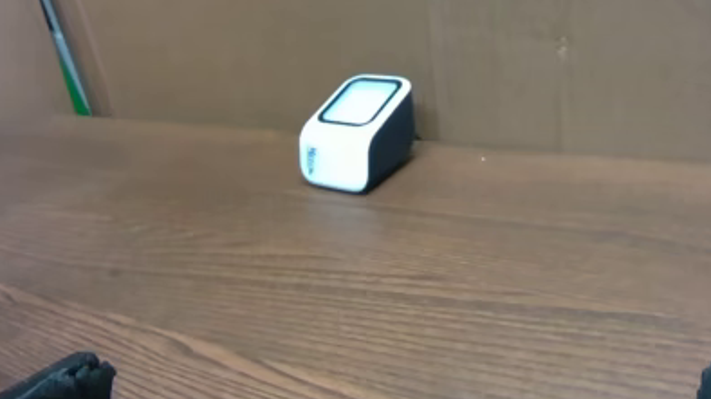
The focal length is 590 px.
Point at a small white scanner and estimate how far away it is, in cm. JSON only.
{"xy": [358, 134], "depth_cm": 58.4}
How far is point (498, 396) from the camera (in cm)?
33.9
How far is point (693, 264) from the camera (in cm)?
43.4
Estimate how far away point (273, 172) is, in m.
0.68
